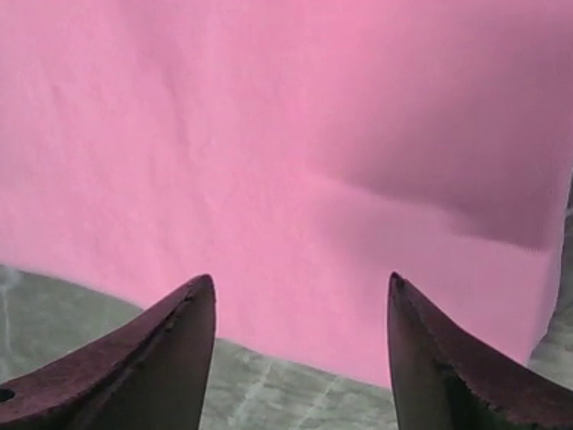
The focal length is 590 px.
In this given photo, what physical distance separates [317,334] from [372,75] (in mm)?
97

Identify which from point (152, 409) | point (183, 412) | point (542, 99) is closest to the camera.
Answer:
point (152, 409)

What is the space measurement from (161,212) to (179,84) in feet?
0.16

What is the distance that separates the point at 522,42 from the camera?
0.478 ft

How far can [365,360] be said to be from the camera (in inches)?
8.28

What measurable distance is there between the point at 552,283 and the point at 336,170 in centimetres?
7.4

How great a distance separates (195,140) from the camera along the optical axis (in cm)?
19.5

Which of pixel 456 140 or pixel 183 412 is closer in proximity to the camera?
pixel 183 412

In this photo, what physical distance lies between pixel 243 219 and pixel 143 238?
4.4cm

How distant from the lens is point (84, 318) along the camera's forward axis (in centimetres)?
33.2

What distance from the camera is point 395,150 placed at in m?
0.17

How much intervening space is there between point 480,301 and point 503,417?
0.12 metres

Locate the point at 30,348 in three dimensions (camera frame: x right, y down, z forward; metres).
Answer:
(-0.160, 0.083, 0.376)

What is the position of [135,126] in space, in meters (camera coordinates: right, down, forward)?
(-0.050, -0.030, 0.201)

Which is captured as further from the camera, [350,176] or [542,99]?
[350,176]

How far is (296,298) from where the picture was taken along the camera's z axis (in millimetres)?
208

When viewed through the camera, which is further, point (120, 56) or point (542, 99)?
point (120, 56)

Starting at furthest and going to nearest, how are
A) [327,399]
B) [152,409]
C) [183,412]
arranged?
[327,399], [183,412], [152,409]

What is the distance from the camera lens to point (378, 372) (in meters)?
0.21

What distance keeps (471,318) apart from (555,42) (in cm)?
8.5

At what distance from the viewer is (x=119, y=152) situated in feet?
0.68

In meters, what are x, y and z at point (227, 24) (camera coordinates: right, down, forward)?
(-0.017, -0.056, 0.174)

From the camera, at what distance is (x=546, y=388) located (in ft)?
0.26
